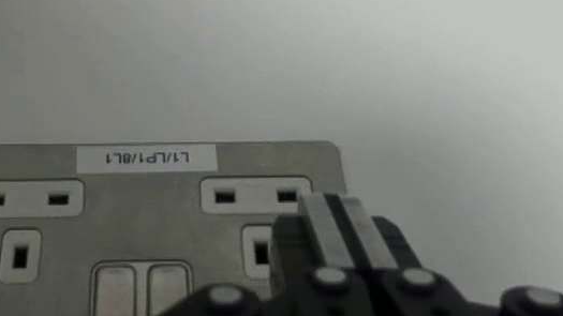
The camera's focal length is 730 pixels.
Compute the depth of point <228, 247> in camera coordinates. Measure in centimetres. 24.9 cm
Which lies at a shorter distance from the camera: point <73, 226> or point <522, 122>? point <73, 226>
In three-dimensional space, how far apart are point <228, 247> and point <522, 122> (centimetres)? 12.7 cm
